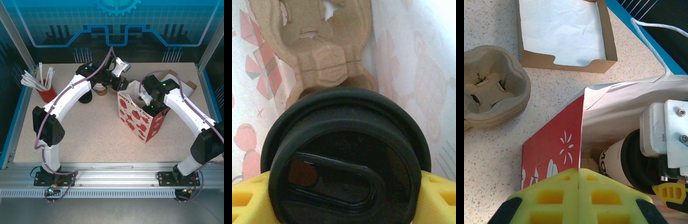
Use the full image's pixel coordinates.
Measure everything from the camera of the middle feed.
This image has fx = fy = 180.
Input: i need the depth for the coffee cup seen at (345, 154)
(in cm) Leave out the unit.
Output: 7.6
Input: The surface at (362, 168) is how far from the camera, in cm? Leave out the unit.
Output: 7.5
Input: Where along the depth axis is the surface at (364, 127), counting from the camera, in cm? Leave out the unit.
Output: 7.1
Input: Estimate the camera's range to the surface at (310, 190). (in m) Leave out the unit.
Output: 0.079
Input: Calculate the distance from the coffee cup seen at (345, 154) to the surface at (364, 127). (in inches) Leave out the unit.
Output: 0.6
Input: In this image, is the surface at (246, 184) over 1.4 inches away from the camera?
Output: yes
